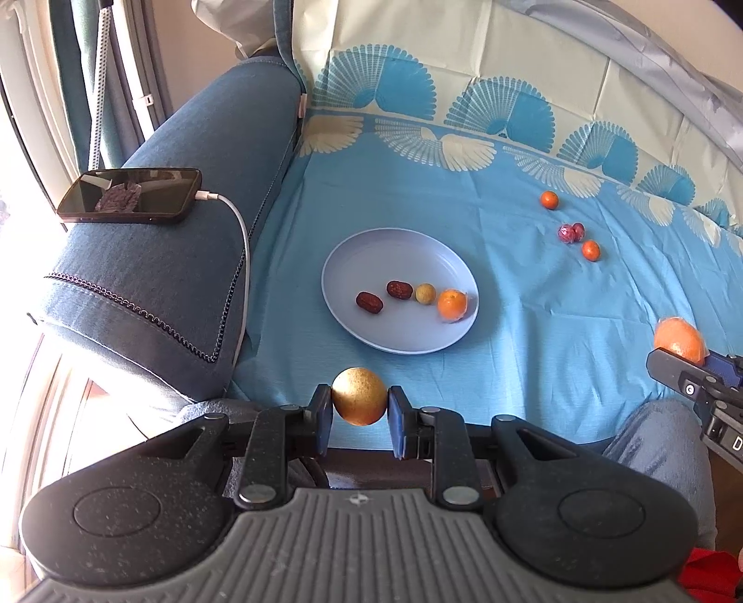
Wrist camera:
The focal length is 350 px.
If a short strip of tape had to go all the way around its width, which is it more likely to reach around, the plate at (372, 258) or the orange at (452, 302)?
the orange
If the arm's fingers were set just wide enough for the orange at (452, 302), would they be too narrow for the plate at (372, 258)?
yes
Suppose a depth sensor read the orange at (452, 302) as exactly as far away as the pale round fruit at (360, 392), and the reading for the pale round fruit at (360, 392) was accurate. Was the reading for the orange at (452, 302) too high or too low?
too low
